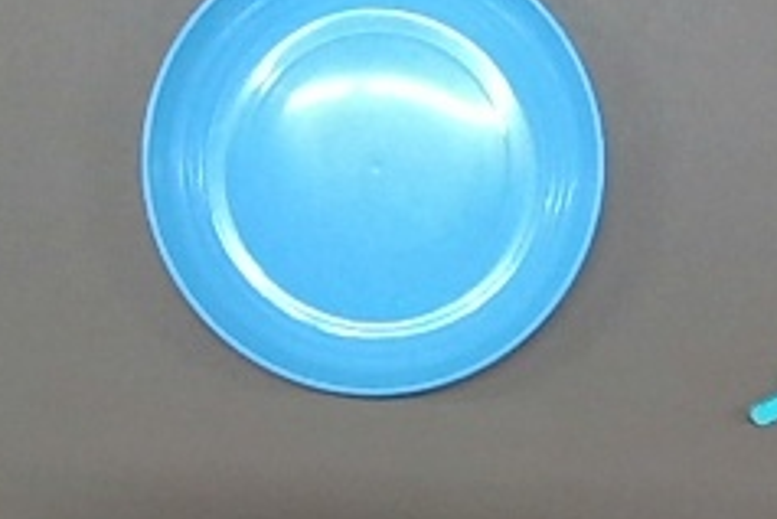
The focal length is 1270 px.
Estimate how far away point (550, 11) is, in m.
0.557
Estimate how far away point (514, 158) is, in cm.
55.7
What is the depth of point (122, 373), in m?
0.571
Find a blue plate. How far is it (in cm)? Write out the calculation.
Pixel: (370, 132)
Endpoints: (145, 163), (602, 163)
Apparent size = 602 − 145 = 457 px
Actual size ≈ 19.7 cm
Depth = focal length × actual size / apparent size = 1270 × 19.7 / 457 = 54.7 cm
